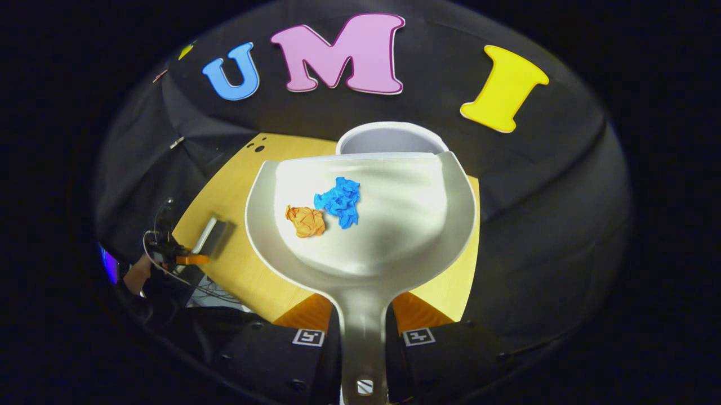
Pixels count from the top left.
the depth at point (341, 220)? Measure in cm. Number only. 17.7
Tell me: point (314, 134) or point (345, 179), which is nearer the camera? point (345, 179)
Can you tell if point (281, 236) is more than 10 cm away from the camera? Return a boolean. true
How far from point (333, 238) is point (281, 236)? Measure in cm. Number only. 5.5
